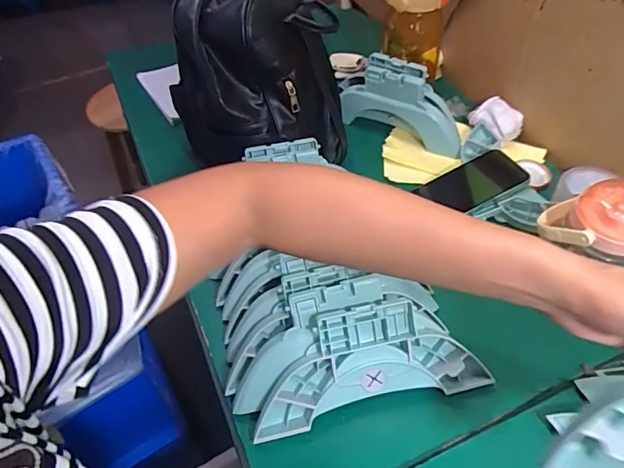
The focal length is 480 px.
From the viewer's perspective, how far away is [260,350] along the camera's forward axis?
0.502 m

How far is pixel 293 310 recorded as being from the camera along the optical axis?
0.484 metres

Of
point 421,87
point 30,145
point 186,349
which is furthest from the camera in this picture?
point 186,349

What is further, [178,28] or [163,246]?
[178,28]

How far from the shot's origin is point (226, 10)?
0.557m

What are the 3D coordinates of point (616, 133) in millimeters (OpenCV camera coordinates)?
(415, -137, 650)

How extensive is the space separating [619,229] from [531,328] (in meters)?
0.167

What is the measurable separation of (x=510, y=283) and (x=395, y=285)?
0.244 m

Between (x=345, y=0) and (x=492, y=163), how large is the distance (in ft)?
1.799

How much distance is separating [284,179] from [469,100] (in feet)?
2.085

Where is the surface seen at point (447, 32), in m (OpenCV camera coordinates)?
(0.249, -0.370, 0.878)

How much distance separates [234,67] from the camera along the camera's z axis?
1.937 feet

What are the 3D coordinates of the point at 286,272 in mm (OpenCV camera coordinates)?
(-27, 42, 517)

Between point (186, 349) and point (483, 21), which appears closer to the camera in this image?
point (483, 21)

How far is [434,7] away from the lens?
2.389 ft

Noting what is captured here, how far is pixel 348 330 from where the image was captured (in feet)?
1.576

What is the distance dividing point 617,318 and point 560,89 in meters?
0.544

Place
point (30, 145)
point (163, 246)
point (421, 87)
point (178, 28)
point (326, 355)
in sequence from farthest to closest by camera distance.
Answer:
point (30, 145) > point (421, 87) > point (178, 28) > point (326, 355) > point (163, 246)

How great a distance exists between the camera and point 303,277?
1.637 feet

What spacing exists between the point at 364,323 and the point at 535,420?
0.196m

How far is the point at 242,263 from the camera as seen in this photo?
22.74 inches

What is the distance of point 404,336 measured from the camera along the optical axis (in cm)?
49.1

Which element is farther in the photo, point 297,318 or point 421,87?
point 421,87
